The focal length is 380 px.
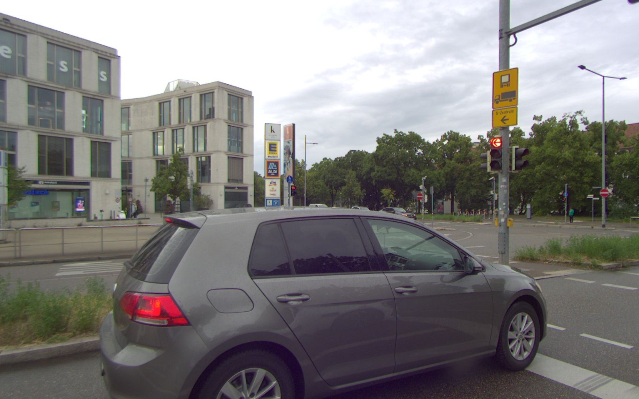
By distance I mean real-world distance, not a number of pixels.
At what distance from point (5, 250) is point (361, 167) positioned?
5768 centimetres

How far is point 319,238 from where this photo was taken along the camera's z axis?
10.8ft

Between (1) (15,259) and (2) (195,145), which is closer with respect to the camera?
(1) (15,259)

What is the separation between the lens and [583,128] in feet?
164

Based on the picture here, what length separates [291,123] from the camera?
129ft

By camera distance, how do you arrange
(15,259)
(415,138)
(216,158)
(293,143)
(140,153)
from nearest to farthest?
1. (15,259)
2. (293,143)
3. (216,158)
4. (140,153)
5. (415,138)

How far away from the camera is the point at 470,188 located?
184 ft

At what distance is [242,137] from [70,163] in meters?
21.6

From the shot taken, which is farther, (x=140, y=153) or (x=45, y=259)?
(x=140, y=153)

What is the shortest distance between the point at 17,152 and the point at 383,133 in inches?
1919

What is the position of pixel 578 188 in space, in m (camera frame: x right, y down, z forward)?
(32.10, -1.32, 46.91)

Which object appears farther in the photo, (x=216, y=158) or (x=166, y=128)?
(x=166, y=128)

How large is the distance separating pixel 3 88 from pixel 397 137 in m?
49.3

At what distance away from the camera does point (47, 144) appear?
33438 mm

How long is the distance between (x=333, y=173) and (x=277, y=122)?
105 feet

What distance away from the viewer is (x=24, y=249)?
13128 millimetres

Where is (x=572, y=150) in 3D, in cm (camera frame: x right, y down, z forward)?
(3164, -584, 4734)

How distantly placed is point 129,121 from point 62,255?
50937 mm

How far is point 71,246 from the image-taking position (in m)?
14.1

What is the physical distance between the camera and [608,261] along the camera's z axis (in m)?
9.85

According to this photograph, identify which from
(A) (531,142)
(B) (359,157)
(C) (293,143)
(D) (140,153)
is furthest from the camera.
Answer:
(B) (359,157)

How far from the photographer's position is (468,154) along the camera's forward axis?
6131cm

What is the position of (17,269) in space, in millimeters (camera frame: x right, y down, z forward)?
(-7694, 1716, 9638)
